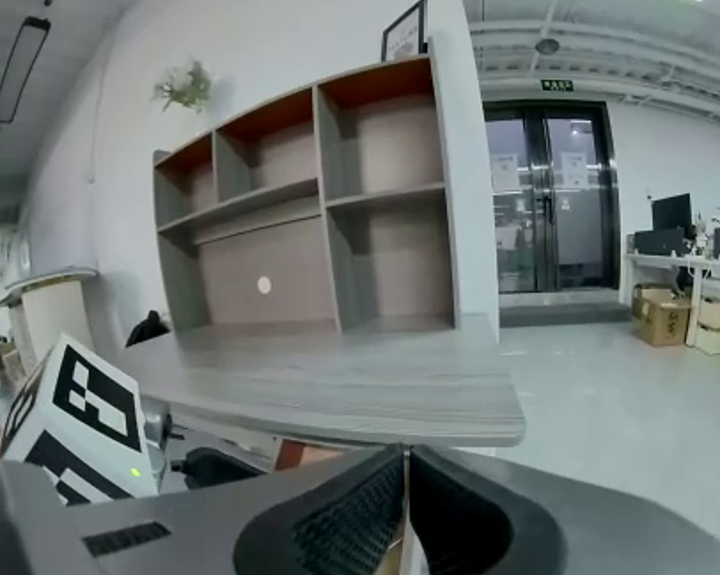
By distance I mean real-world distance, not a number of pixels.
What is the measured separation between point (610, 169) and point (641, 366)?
1.738 meters

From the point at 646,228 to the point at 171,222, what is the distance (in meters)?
3.037

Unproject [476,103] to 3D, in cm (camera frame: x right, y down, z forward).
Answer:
(17.7, -30.5, 37.2)

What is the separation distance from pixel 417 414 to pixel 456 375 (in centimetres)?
6.7

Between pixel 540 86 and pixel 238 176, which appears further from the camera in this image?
pixel 540 86

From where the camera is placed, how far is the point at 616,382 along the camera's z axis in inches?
34.84

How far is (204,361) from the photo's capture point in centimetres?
34.7

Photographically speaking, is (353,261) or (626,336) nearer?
(353,261)

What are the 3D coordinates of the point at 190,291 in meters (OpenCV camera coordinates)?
(-0.401, 0.004, 0.602)

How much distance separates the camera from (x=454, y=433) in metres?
0.136

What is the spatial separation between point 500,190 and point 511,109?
73.0 cm

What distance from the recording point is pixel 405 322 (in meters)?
0.419

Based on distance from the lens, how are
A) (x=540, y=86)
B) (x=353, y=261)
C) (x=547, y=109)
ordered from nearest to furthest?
1. (x=353, y=261)
2. (x=540, y=86)
3. (x=547, y=109)

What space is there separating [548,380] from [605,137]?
218.9cm

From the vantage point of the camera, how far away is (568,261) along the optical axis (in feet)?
6.246

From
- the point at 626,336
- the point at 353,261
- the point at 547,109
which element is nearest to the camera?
the point at 353,261

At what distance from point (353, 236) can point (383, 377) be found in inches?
11.57

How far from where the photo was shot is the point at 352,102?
0.423m

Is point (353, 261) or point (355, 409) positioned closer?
point (355, 409)

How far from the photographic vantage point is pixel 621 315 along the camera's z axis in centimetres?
161.8

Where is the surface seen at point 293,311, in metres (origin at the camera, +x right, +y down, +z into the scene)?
(-0.136, 0.048, 0.550)

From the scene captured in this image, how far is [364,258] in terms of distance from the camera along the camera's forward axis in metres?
0.476

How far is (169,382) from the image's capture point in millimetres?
281
